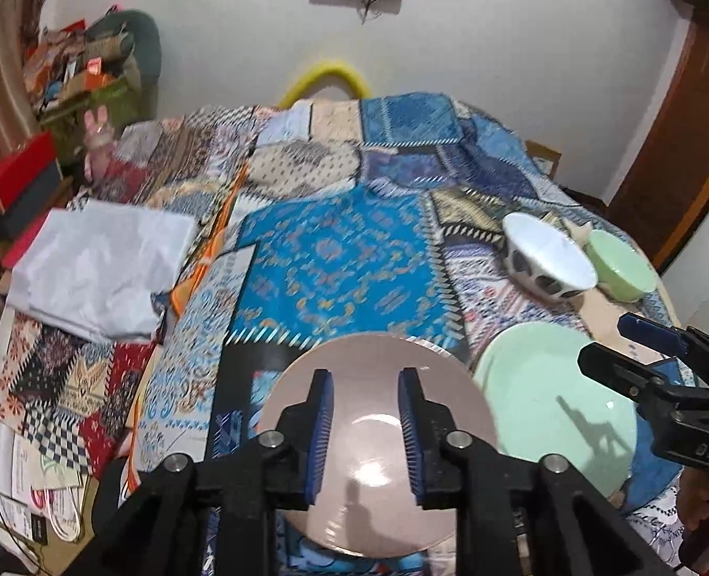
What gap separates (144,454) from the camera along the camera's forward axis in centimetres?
21.1

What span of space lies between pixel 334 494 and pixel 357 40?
5.189 feet

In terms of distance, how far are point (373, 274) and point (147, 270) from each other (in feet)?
1.30

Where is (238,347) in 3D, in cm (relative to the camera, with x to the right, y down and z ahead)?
(-9.6, 4.9, 25.1)

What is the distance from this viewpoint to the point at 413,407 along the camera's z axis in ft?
0.28

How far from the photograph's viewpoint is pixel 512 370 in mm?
244

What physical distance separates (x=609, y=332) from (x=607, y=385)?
255 mm

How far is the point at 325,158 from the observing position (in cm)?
58.3

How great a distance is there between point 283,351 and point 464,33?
5.294 feet

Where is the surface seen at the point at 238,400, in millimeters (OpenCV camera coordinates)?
(-88, 84, 220)

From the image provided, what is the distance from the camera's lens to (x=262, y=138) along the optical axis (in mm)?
652

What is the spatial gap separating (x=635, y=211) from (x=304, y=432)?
96.46 inches

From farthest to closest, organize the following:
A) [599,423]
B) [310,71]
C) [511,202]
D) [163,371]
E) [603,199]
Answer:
[603,199] > [310,71] > [511,202] > [163,371] > [599,423]

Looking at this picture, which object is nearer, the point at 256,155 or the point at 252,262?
the point at 252,262

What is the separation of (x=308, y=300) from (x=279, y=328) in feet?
0.14

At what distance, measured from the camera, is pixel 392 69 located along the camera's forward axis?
1.25m

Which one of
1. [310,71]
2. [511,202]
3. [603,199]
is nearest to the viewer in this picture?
[511,202]

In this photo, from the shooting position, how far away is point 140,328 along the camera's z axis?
0.42 meters

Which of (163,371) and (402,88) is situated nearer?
(163,371)

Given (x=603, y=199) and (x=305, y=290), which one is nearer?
(x=305, y=290)

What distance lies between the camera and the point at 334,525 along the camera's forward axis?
0.477 ft

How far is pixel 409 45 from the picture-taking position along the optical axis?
1.16m

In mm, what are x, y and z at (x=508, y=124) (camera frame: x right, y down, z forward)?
(842, -922, 1473)
